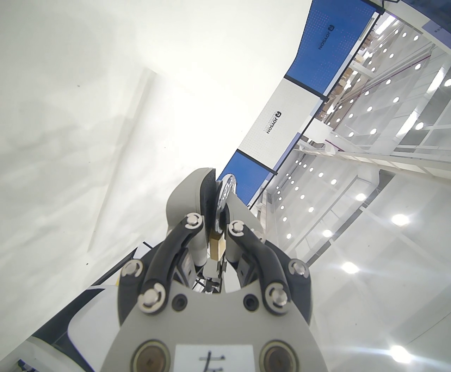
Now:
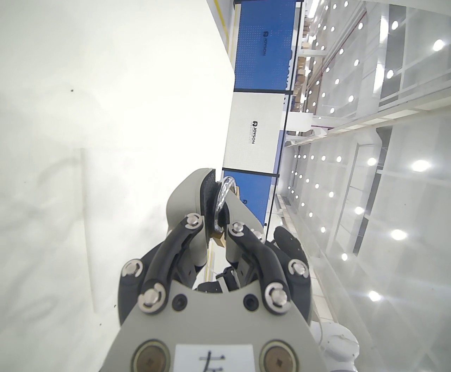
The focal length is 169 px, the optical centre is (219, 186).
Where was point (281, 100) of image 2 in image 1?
[313, 103]
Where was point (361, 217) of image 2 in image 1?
[326, 240]
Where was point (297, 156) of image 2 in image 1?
[298, 162]
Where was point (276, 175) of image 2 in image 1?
[274, 173]
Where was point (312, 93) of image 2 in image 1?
[341, 109]
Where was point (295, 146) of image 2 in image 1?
[301, 152]
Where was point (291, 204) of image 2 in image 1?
[272, 202]
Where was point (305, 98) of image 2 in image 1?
[333, 110]
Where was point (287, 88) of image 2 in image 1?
[325, 93]
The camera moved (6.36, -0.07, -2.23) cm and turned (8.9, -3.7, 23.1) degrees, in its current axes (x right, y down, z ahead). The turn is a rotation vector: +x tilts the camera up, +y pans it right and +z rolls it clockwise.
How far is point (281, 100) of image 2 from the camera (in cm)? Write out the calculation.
In image 1: (313, 103)
Lens distortion: small
Corrected for the turn = (313, 103) rotated by (-8.9, 3.7, -23.1) degrees = (286, 101)
Disparity in x = 286 - 281 = 5 px, too small to triangulate
Depth ≈ 282.8 cm
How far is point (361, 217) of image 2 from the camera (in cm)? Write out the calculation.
In image 1: (326, 240)
Lens distortion: too large to triangulate
Depth ≈ 556.2 cm
